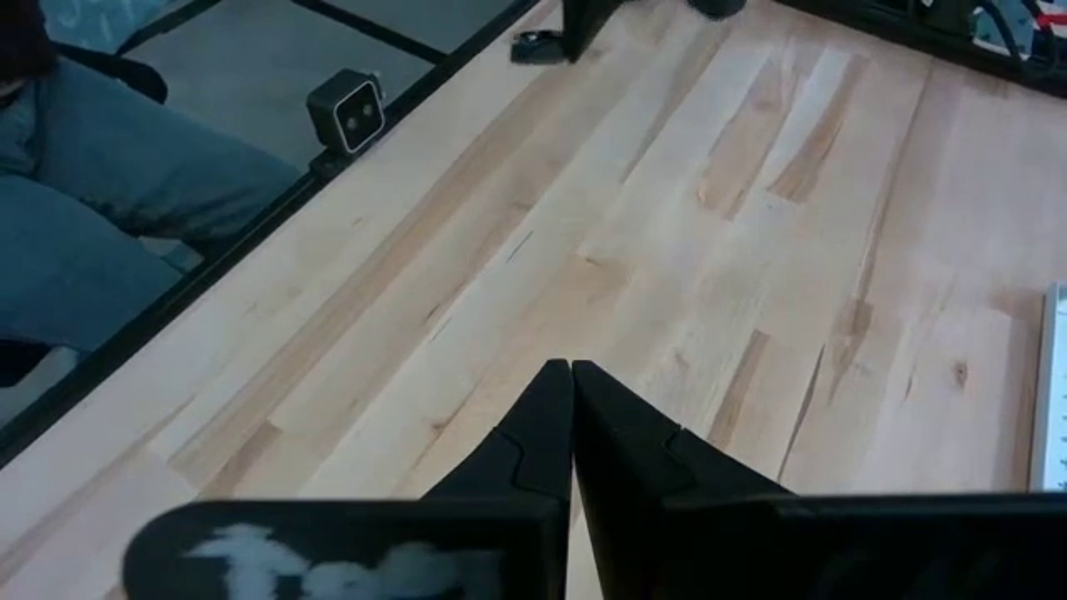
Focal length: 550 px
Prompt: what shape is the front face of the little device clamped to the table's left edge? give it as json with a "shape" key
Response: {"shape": "rounded square"}

Prompt: Hey, how wide's the small black box at column 347, row 109 (m)?
Response: 0.054 m

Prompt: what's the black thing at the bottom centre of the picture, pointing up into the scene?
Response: the gripper's two fingers

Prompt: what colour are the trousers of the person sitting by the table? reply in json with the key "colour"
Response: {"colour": "blue"}

